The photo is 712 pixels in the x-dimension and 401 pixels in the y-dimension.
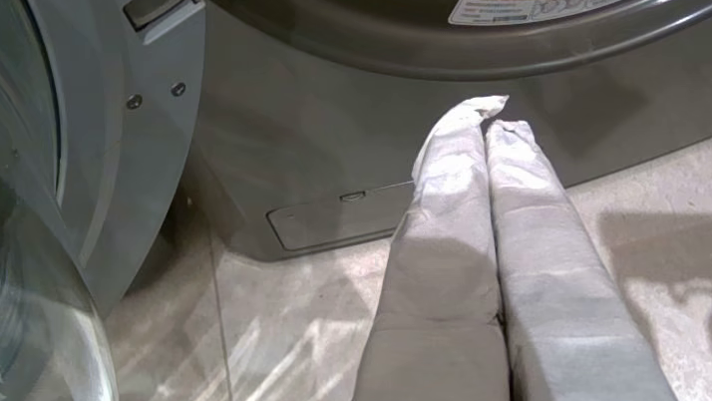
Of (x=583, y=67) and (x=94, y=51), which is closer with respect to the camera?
(x=94, y=51)

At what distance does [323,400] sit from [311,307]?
0.333 ft

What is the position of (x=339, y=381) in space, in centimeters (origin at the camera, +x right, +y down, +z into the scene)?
(-1.6, 19.4, 70.5)

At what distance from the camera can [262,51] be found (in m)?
0.415

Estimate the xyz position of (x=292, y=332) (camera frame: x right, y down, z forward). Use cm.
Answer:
(-6.8, 14.6, 73.1)

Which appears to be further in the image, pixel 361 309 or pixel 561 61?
pixel 361 309

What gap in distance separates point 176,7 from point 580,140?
0.481m

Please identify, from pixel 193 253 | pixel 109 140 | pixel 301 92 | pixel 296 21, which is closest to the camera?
pixel 109 140

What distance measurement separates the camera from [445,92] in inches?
19.91

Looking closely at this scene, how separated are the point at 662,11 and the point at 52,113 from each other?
0.449m

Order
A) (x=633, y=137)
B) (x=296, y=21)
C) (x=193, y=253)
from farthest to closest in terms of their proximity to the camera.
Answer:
(x=193, y=253), (x=633, y=137), (x=296, y=21)

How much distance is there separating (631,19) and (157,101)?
1.259 feet

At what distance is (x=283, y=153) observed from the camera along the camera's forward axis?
1.758 ft

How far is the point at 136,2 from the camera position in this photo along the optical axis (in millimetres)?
262

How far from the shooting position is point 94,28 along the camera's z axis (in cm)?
25.2

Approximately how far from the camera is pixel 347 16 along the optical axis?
1.422 ft

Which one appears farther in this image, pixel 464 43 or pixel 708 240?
pixel 708 240

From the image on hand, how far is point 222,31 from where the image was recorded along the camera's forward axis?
1.282 feet

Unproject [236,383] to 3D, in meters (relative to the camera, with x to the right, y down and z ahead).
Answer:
(-0.125, 0.195, 0.714)

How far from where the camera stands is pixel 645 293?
2.347 ft

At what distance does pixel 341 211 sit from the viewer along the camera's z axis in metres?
0.664

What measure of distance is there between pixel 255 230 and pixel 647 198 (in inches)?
18.44

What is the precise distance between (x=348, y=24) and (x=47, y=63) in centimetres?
22.7
